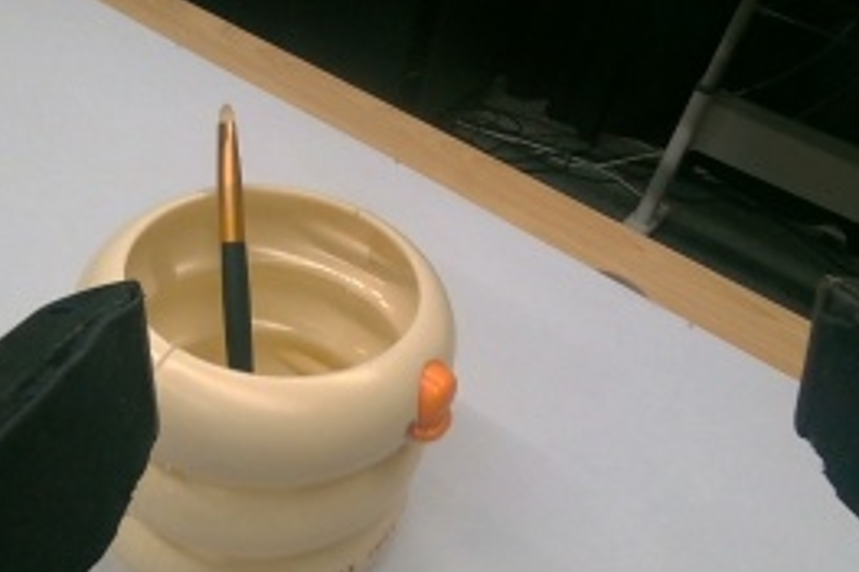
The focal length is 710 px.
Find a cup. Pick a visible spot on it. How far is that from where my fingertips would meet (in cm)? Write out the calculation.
Where the fingertips would meet: pixel (469, 302), depth ≈ 11.2 cm
Cup: pixel (279, 410), depth ≈ 16.3 cm
Forward = object depth - fingertip depth = 16.3 - 11.2 = 5.1 cm
Right of the fingertips ≈ -4.0 cm
Down from the fingertips ≈ 2.8 cm
Distance = √(forward² + right² + down²) = √(5.1² + (-4.0)² + 2.8²) = 7.1 cm
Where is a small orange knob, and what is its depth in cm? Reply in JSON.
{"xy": [432, 397], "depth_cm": 18.1}
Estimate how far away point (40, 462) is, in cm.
6.6
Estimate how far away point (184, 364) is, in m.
0.162
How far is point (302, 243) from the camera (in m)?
0.241
